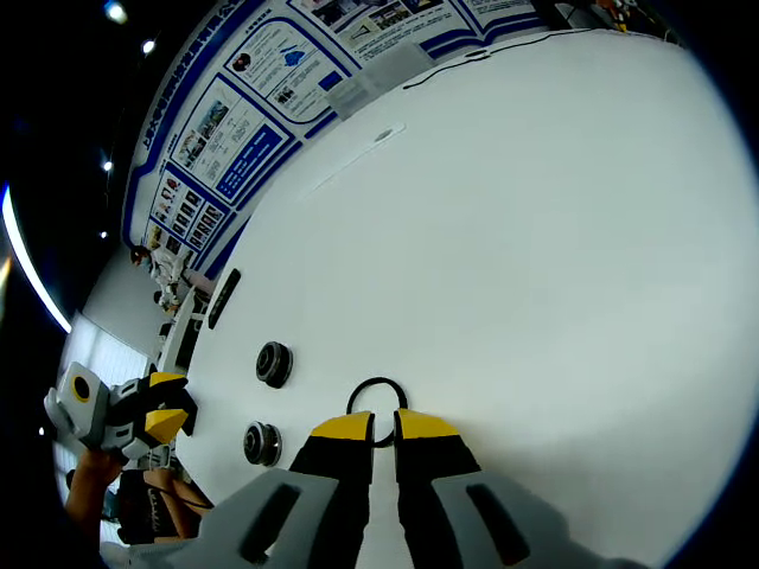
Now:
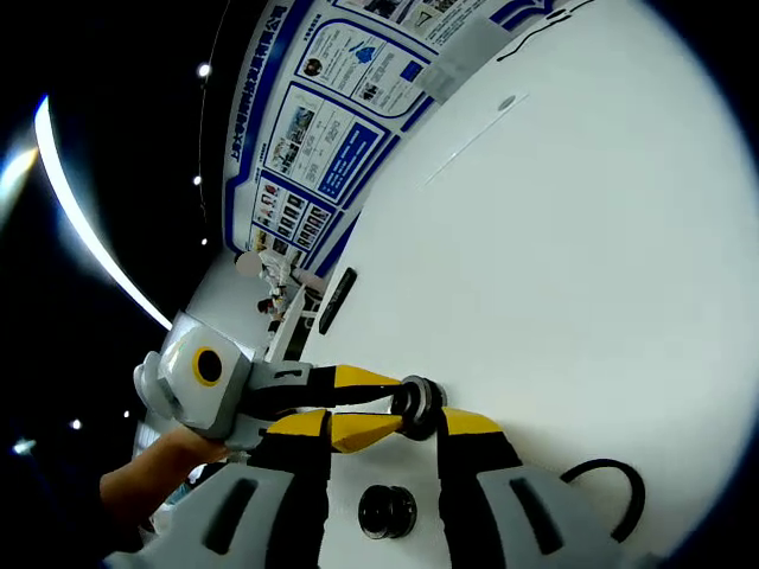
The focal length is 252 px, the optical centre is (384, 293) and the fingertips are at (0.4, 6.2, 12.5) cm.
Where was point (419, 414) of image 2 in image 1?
[272, 366]
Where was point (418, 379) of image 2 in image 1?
[274, 343]
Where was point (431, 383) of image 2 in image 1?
[281, 346]
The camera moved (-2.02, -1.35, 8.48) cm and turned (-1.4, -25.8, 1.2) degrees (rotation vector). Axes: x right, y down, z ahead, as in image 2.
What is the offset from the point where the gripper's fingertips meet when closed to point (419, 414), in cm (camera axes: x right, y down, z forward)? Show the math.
Same point in image 1: (272, 366)
Lens distortion: small
Corrected for the turn = (272, 366) rotated by (1.4, 25.8, -1.2) degrees = (394, 354)
Shift in y = 354 − 414 = -60 px
Pixels from centre = 354 − 293 = 61 px
Depth = (focal length × move down − pixels from centre × move ahead) / shift = (252 × (-1.35) − 61 × 8.48) / (-60) = (-340.2 − 517.28) / (-60) = -857.48 / (-60) = 14.3 cm
Right of the camera ≈ 2.2 cm
Down from the camera ≈ 7.5 cm
From the fingertips = (right, down, depth) − fingertips = (2.2, 7.5, 14.3) − (0.4, 6.2, 12.5) = (1.8, 1.3, 1.8) cm
Is that point where the fingertips would close? no
